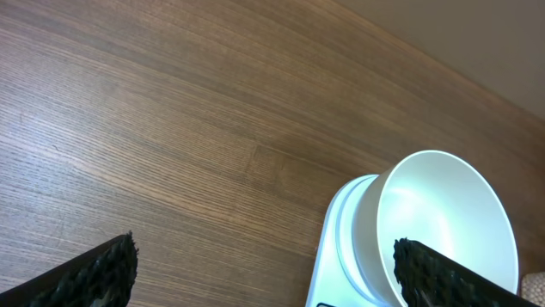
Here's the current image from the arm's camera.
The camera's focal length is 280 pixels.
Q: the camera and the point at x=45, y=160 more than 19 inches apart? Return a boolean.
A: false
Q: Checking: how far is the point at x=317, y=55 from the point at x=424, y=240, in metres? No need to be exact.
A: Best guess: 0.28 metres.
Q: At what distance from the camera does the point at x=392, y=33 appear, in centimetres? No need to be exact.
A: It's 47 centimetres away.
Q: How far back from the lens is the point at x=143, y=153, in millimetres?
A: It's about 285 millimetres away.
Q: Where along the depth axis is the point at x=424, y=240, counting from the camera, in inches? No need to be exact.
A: The point at x=424, y=240 sits about 12 inches away.
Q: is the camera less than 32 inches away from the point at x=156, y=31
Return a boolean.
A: true
